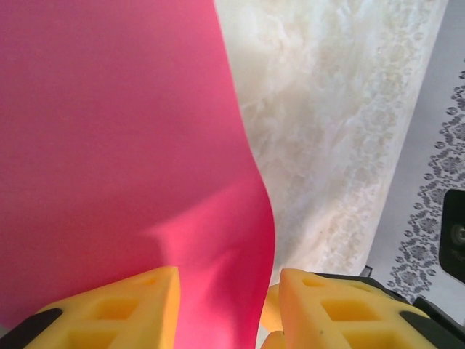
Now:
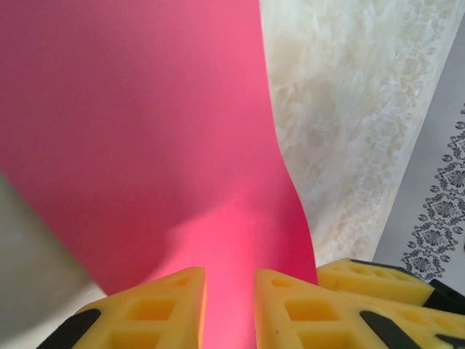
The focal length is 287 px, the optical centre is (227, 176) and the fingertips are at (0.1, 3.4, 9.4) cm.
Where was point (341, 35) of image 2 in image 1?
[314, 40]
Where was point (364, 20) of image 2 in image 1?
[339, 20]
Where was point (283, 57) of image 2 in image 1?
[247, 73]
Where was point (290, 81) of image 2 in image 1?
[259, 96]
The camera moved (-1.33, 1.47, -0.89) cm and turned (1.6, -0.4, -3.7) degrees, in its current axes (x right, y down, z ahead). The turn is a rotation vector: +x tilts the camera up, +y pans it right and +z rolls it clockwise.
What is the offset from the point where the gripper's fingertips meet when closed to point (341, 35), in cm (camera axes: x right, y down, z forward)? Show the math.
In image 1: (314, 40)
Lens distortion: small
Without the rotation = (314, 40) rotated by (-1.6, 0.4, 3.7) degrees = (323, 55)
Disparity in y = 55 - 35 = 20 px
Pixels from centre = 55 - 176 = -121 px
Depth = (focal length × move down - pixels from centre × move ahead) / disparity = (287 × 1.47 - (-121) × (-0.89)) / 20 = (421.89 - 107.69) / 20 = 314.2 / 20 = 15.7 cm
Right of the camera = (x - centre x) × depth / focal length = (341 - 227) × 15.7 / 287 = 6.2 cm
Down from the camera = (y - centre y) × depth / focal length = (35 - 176) × 15.7 / 287 = -7.7 cm
From the fingertips = (right, down, depth) - fingertips = (6.2, -7.7, 15.7) - (0.1, 3.4, 9.4) = (6.1, -11.1, 6.3) cm
Would the fingertips close on that exact spot? no
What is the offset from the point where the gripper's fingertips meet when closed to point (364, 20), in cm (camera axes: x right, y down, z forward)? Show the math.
In image 1: (339, 20)
Lens distortion: small
Without the rotation = (339, 20) rotated by (-1.6, 0.4, 3.7) degrees = (349, 37)
Disparity in y = 37 - 20 = 17 px
Pixels from centre = 37 - 176 = -139 px
Depth = (focal length × move down - pixels from centre × move ahead) / disparity = (287 × 1.47 - (-139) × (-0.89)) / 17 = (421.89 - 123.71) / 17 = 298.18 / 17 = 17.5 cm
Right of the camera ≈ 8.5 cm
Down from the camera ≈ -9.7 cm
From the fingertips = (right, down, depth) - fingertips = (8.5, -9.7, 17.5) - (0.1, 3.4, 9.4) = (8.4, -13.1, 8.1) cm
Would the fingertips close on that exact spot? no
